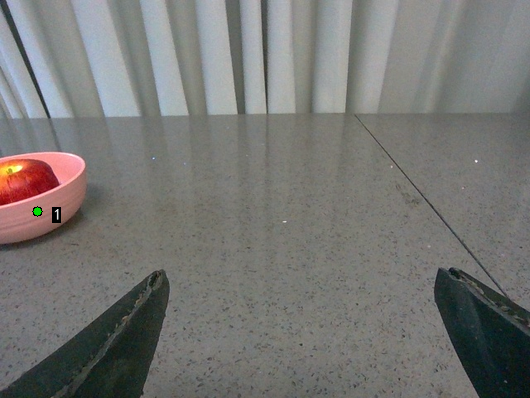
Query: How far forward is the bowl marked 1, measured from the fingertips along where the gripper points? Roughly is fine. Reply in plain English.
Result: About 17 centimetres along the axis.
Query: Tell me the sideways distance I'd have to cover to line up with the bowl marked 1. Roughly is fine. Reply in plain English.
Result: Close to 21 centimetres left.
